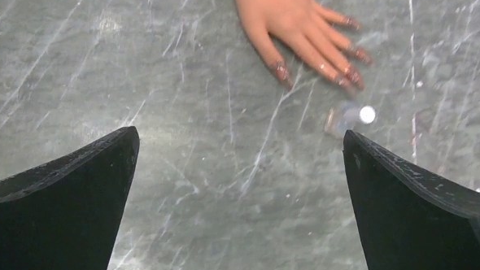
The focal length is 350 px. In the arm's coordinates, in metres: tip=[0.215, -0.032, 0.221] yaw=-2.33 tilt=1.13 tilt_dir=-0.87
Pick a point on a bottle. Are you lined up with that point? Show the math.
Bottle: pixel (348, 113)
Going straight down, the gripper lands at: (200, 159)
Gap right in the picture ≈ 0.159 m
Gap up in the picture ≈ 0.053 m
Picture right, in the arm's axes = (cos(yaw), sin(yaw)) = (cos(-2.33), sin(-2.33)) = (-0.688, -0.725)
Picture up, in the arm's axes = (-sin(yaw), cos(yaw)) = (0.725, -0.688)
Move = gap right × picture right + gap up × picture up = 0.159 × (-0.688, -0.725) + 0.053 × (0.725, -0.688) = (-0.071, -0.152) m
Target = tip + move = (0.215, -0.032) + (-0.071, -0.152) = (0.144, -0.184) m
Length of the move = √((-0.071)² + (-0.152)²) = 0.168 m
Lined up (within 0.02 m)? 0.168 ≥ 0.02, so no
